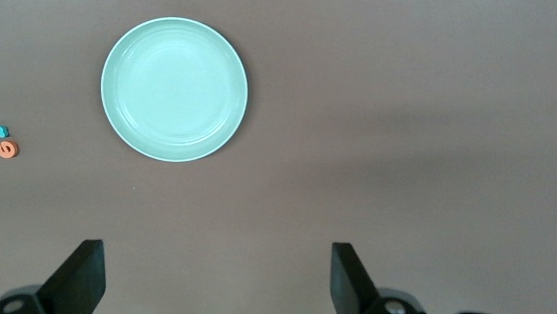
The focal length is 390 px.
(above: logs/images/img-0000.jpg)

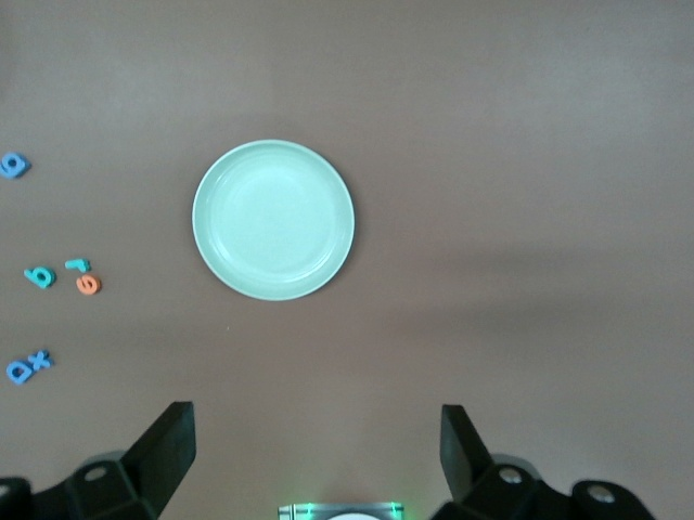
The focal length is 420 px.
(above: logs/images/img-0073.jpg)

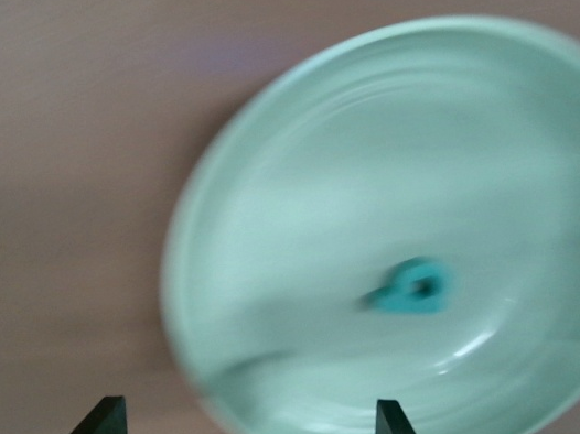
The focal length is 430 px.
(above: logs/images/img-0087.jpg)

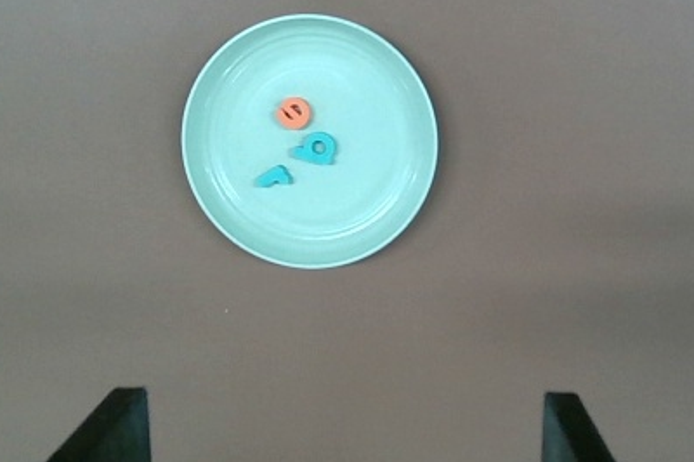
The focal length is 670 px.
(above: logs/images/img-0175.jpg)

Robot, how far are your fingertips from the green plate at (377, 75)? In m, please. 0.385
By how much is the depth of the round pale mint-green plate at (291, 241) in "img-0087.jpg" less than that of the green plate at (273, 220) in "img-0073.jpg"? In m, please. 0.357
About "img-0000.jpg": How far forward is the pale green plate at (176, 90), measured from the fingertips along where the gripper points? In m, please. 0.388
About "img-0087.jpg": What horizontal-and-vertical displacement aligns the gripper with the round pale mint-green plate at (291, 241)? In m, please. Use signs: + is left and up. -0.015, 0.063
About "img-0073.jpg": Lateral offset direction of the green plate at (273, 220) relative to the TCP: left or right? left
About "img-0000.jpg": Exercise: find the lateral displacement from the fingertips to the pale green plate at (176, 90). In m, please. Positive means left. 0.085
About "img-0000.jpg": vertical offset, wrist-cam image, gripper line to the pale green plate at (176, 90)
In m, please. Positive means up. 0.043
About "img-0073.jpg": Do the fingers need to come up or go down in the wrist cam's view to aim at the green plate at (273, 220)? up
